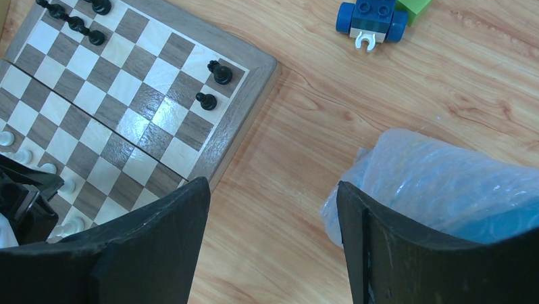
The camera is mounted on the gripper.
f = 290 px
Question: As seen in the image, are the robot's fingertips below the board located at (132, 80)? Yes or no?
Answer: yes

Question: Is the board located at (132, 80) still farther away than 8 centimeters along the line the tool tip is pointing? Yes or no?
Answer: yes

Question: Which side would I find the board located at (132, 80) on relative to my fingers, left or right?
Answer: left

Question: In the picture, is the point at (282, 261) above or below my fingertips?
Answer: below

